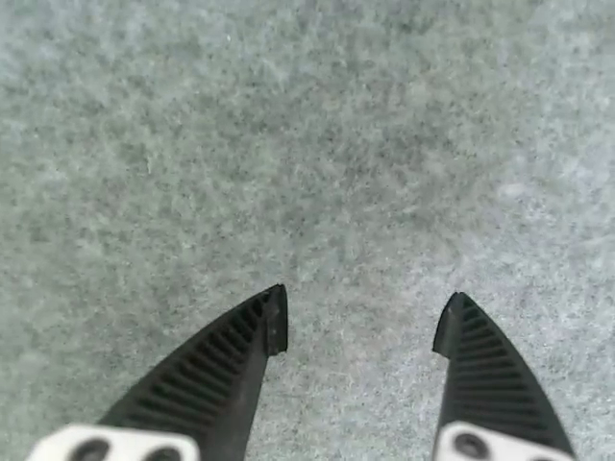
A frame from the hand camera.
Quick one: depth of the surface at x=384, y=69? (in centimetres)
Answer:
14 cm
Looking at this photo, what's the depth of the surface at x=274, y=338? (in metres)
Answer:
0.12 m
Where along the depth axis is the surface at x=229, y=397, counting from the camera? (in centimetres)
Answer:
9 cm
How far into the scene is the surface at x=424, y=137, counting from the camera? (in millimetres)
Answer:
147 mm
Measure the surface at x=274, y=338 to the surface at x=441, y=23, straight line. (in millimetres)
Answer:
111 mm
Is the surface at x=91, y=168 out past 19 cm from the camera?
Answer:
no
